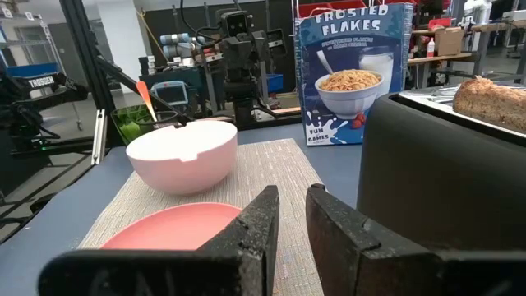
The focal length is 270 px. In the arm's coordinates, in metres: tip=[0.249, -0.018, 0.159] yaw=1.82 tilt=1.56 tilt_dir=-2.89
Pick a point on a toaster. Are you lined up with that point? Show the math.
Toaster: pixel (444, 165)
Where the gripper would land if it went straight down: below the image
Offset right in the image ≈ 0.082 m
Offset up in the image ≈ 0.029 m
Image right, in the arm's axes = (cos(yaw), sin(yaw)) = (cos(1.82), sin(1.82)) = (-0.247, 0.969)
Image up, in the arm's axes = (-sin(yaw), cos(yaw)) = (-0.969, -0.247)
Move = offset right × image right + offset up × image up = 0.082 × (-0.247, 0.969) + 0.029 × (-0.969, -0.247) = (-0.048, 0.072) m
Target = tip + move = (0.249, -0.018) + (-0.048, 0.072) = (0.201, 0.054) m
Length of the move = √((-0.048)² + 0.072²) = 0.087 m
Lined up (within 0.02 m)? 0.087 ≥ 0.02, so no
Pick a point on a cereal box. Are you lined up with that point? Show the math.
Cereal box: pixel (353, 75)
Where the gripper would land if it went straight down: below the image
Offset right in the image ≈ 0.148 m
Offset up in the image ≈ 0.396 m
Image right, in the arm's axes = (cos(yaw), sin(yaw)) = (cos(1.82), sin(1.82)) = (-0.247, 0.969)
Image up, in the arm's axes = (-sin(yaw), cos(yaw)) = (-0.969, -0.247)
Move = offset right × image right + offset up × image up = 0.148 × (-0.247, 0.969) + 0.396 × (-0.969, -0.247) = (-0.420, 0.046) m
Target = tip + move = (0.249, -0.018) + (-0.420, 0.046) = (-0.171, 0.028) m
Length of the move = √((-0.420)² + 0.046²) = 0.423 m
Lined up (within 0.02 m)? 0.423 ≥ 0.02, so no
